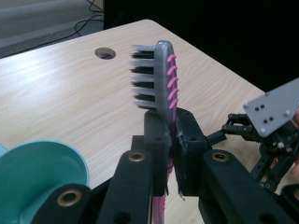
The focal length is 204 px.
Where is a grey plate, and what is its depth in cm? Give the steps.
Location: (279, 104)
Opposite edges: (276, 88), (291, 117)
Size in the image = sqrt((291 - 276)**2 + (117 - 88)**2) = 33 px
Actual size ~ 4.1 cm
Distance from the camera = focal length * actual size / size in the image = 204 * 4.1 / 33 = 25.3 cm
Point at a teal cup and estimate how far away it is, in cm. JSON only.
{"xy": [30, 180], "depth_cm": 22.7}
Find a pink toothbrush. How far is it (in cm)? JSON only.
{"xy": [162, 84], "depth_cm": 8.6}
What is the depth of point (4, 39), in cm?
139.9
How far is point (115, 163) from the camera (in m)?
0.309
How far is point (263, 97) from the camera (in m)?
0.260
